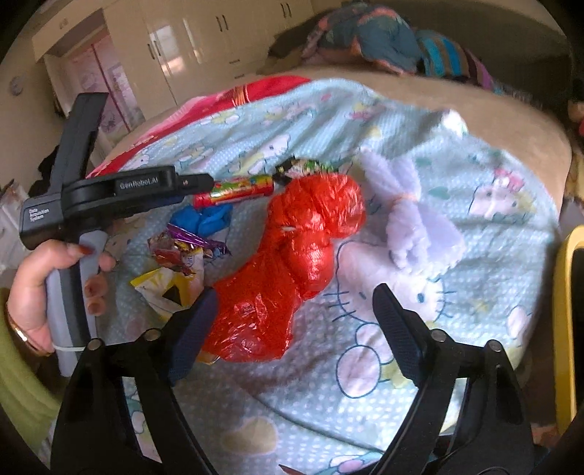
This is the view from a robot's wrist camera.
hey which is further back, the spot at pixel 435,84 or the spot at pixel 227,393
the spot at pixel 435,84
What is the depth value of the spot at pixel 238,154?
330 mm
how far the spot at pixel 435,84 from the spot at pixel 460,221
783 mm
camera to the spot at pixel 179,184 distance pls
164 mm
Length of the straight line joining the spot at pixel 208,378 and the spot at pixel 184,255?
100 mm
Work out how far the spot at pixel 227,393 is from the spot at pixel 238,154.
316 mm
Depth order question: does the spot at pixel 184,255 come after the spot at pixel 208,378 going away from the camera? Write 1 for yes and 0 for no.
1
